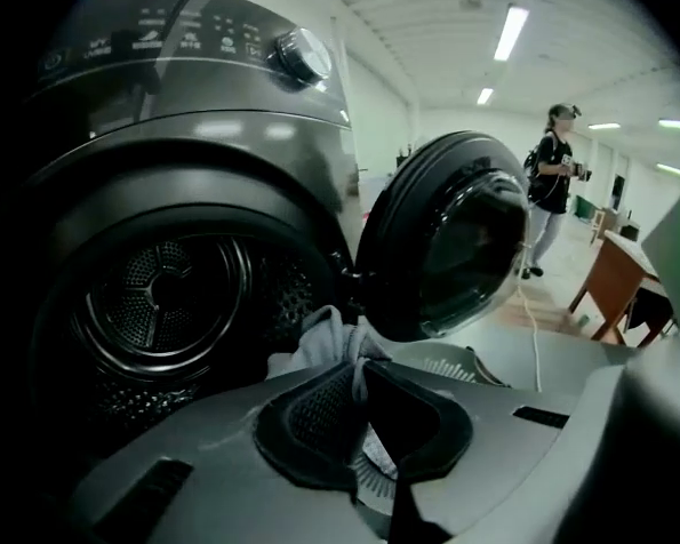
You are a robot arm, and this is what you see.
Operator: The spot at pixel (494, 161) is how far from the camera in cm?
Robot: about 18.1 cm
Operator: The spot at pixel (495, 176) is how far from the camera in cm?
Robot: about 18.3 cm
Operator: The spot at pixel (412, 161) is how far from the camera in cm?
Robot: about 19.1 cm
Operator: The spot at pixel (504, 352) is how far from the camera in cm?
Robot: about 48.8 cm
